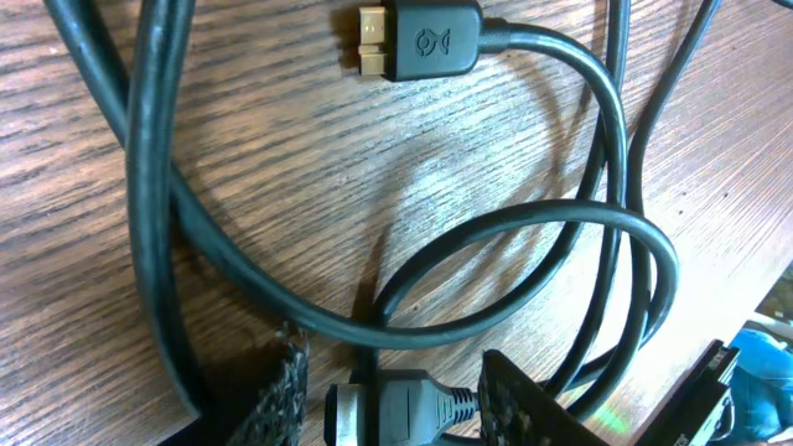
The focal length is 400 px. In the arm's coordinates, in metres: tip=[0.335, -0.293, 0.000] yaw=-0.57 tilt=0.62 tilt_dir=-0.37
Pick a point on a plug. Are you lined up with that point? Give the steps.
Plug: pixel (390, 409)
Spot straight below the gripper: (393, 366)
Error right in the picture ~ -0.003 m
Error up in the picture ~ -0.008 m
Picture right, in the arm's axes = (cos(yaw), sin(yaw)) = (cos(-0.57), sin(-0.57)) = (0.842, -0.540)
Picture up, in the arm's axes = (-sin(yaw), cos(yaw)) = (0.540, 0.842)
Move = error right * picture right + error up * picture up = -0.003 * (0.842, -0.540) + (-0.008) * (0.540, 0.842) = (-0.007, -0.005) m
Target = tip + move = (0.335, -0.293) + (-0.007, -0.005) = (0.328, -0.298) m
Length of the move = sqrt((-0.007)**2 + (-0.005)**2) = 0.009 m
Lined up (within 0.02 m)? 0.009 < 0.02, so yes
